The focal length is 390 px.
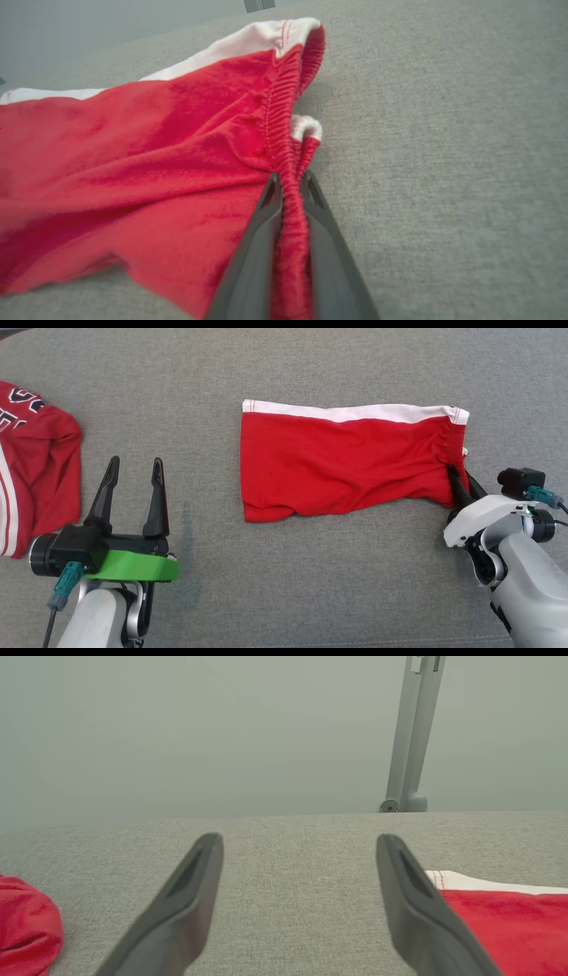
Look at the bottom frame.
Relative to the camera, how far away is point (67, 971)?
0.758ft

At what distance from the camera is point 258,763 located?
2.246ft

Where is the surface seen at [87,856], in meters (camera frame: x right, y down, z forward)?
(-0.173, 0.035, 0.343)

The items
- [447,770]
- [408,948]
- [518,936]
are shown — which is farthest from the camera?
[447,770]

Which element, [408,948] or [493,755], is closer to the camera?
[408,948]

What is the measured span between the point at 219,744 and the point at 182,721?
0.232 ft

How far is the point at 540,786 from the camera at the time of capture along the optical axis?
2.478ft

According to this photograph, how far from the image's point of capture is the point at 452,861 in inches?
13.07

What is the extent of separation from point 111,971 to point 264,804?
2.164 feet

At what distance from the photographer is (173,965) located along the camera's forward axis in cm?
7.2

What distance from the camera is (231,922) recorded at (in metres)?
0.26

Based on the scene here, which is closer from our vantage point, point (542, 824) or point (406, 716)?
point (542, 824)

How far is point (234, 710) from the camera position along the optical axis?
2.097 feet

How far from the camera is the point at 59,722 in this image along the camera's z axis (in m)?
0.63

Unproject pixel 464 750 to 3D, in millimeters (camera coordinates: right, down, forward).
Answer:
(331, -120, 712)

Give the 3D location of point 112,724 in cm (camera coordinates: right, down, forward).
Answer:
(-28.0, -14.9, 63.8)

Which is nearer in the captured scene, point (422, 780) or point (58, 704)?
point (58, 704)

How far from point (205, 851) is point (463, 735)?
2.328 ft

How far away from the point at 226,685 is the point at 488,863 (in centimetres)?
46.5

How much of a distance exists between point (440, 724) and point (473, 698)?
6.6 cm

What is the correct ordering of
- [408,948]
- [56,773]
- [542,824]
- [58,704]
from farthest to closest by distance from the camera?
[56,773] > [58,704] > [542,824] > [408,948]

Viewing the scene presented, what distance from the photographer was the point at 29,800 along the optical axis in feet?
2.27

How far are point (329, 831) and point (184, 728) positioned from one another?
1.221 feet
